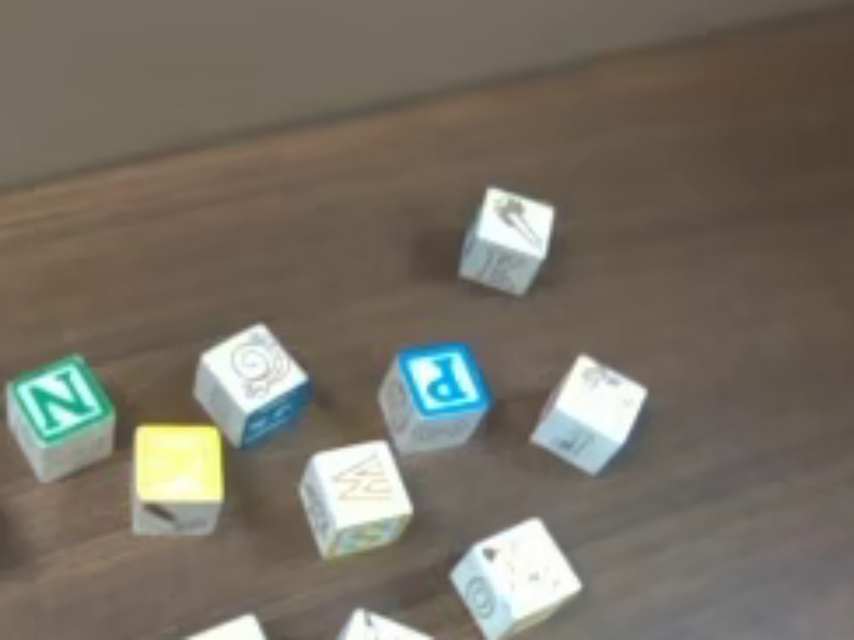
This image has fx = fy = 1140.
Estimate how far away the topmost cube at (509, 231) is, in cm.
47.6
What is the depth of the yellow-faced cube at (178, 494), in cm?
41.3
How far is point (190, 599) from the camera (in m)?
0.410
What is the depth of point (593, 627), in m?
0.428
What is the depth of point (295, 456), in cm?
44.6
